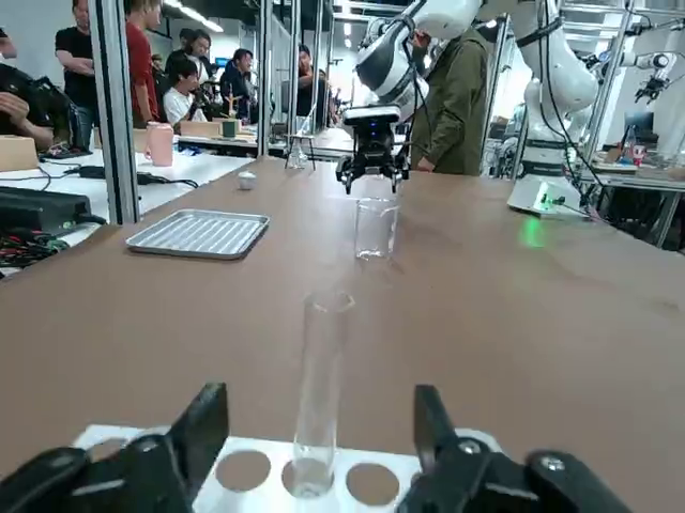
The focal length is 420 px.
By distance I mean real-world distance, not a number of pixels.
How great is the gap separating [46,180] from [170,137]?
19.20 inches

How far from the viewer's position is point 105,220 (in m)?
0.789

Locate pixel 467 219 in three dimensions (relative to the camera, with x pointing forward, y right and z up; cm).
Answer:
(107.4, 31.7, 11.1)

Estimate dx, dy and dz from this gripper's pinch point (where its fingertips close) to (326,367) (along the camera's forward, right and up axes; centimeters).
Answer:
(0.6, 0.1, 1.0)

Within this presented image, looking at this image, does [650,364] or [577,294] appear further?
[577,294]

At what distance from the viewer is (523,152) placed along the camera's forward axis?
1.224m

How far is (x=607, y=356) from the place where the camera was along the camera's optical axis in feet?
1.584

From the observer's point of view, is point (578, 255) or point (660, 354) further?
point (578, 255)

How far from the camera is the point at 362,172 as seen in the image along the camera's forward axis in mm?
814

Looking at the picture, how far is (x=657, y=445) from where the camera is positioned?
1.152 feet

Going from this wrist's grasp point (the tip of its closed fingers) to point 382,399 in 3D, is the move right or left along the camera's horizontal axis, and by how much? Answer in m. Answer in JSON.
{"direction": "right", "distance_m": 0.043}

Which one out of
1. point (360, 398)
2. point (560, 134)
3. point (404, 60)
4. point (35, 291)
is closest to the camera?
point (360, 398)

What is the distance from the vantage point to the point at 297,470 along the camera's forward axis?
0.586ft

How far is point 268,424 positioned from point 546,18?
1.070m

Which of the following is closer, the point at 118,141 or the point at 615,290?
the point at 615,290

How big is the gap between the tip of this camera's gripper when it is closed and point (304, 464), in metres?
0.042

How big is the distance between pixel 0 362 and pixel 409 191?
1.170 m

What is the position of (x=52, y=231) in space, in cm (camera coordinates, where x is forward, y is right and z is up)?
(71.1, -50.4, 5.4)

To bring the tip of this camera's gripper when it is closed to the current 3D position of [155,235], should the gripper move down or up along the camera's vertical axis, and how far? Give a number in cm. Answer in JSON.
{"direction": "up", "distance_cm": 9.8}

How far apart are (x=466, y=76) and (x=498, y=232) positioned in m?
1.168

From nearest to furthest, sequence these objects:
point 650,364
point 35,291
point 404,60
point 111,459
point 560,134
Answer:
point 111,459 < point 650,364 < point 35,291 < point 404,60 < point 560,134

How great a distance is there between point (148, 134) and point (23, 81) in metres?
0.526

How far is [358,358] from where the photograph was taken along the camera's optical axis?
438 millimetres

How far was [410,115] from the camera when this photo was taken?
2.809ft

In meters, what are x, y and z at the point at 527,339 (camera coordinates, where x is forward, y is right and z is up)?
(0.505, 0.223, -0.094)

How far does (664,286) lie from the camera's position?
0.718 meters

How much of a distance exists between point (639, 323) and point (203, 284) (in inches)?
23.96
